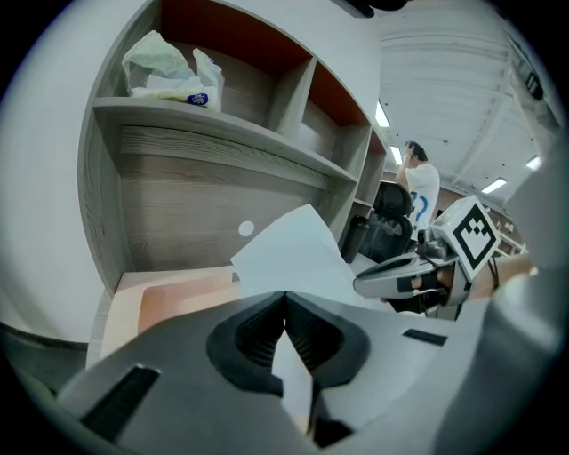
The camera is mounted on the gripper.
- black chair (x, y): (391, 213)
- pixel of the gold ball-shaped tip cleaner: No gold ball-shaped tip cleaner in view.
